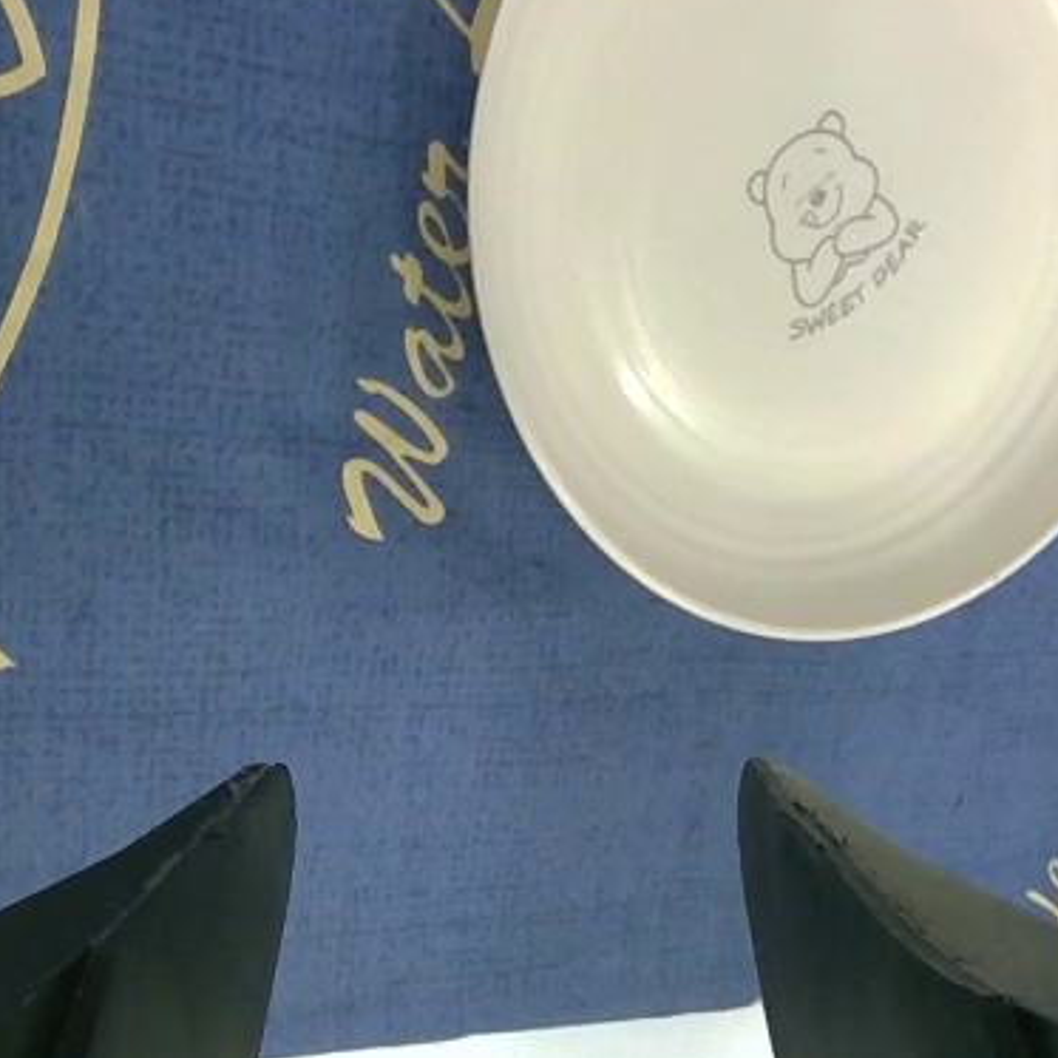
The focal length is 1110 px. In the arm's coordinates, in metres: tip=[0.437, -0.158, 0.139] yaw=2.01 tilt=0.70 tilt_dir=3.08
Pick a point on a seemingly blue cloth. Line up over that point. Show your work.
Seemingly blue cloth: pixel (21, 523)
Going straight down, the gripper lands at: (331, 605)
Error right in the image ≈ -0.063 m
Error up in the image ≈ 0.023 m
Image right, in the arm's axes = (cos(yaw), sin(yaw)) = (cos(2.01), sin(2.01)) = (-0.425, 0.905)
Image up, in the arm's axes = (-sin(yaw), cos(yaw)) = (-0.905, -0.425)
Move = error right × image right + error up × image up = -0.063 × (-0.425, 0.905) + 0.023 × (-0.905, -0.425) = (0.006, -0.067) m
New position = tip + move = (0.437, -0.158) + (0.006, -0.067) = (0.443, -0.225) m
Length of the move = √(0.006² + (-0.067)²) = 0.067 m
Lined up before moving (within 0.02 m)? 0.067 ≥ 0.02, so no
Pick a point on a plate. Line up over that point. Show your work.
Plate: pixel (841, 245)
Going straight down, the gripper lands at: (331, 605)
Error right in the image ≈ 0.128 m
Error up in the image ≈ 0.080 m
Image right, in the arm's axes = (cos(yaw), sin(yaw)) = (cos(2.01), sin(2.01)) = (-0.425, 0.905)
Image up, in the arm's axes = (-sin(yaw), cos(yaw)) = (-0.905, -0.425)
Move = error right × image right + error up × image up = 0.128 × (-0.425, 0.905) + 0.080 × (-0.905, -0.425) = (-0.127, 0.082) m
New position = tip + move = (0.437, -0.158) + (-0.127, 0.082) = (0.310, -0.076) m
Length of the move = √((-0.127)² + 0.082²) = 0.151 m
Lined up before moving (within 0.02 m)? 0.151 ≥ 0.02, so no
